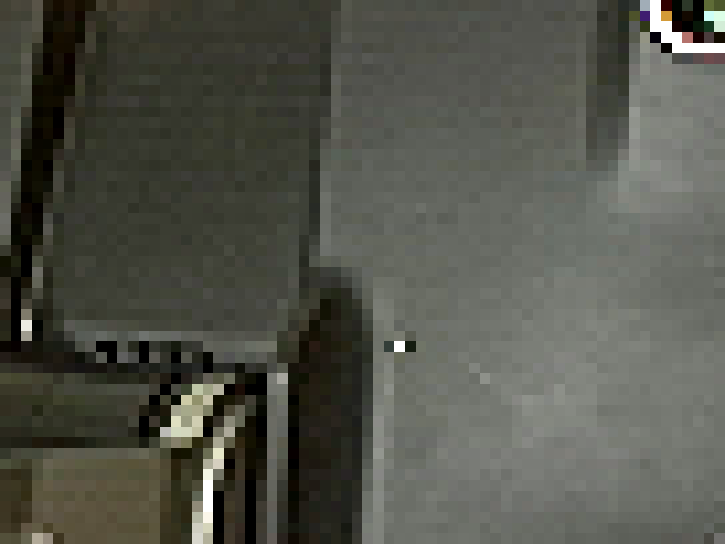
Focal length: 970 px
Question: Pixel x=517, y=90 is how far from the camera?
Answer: 475 mm

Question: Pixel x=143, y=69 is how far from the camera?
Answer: 585 mm

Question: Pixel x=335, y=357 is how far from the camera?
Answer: 471 mm

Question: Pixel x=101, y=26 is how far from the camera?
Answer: 601 mm

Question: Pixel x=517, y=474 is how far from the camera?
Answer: 448 mm

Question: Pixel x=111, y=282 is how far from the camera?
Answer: 553 mm

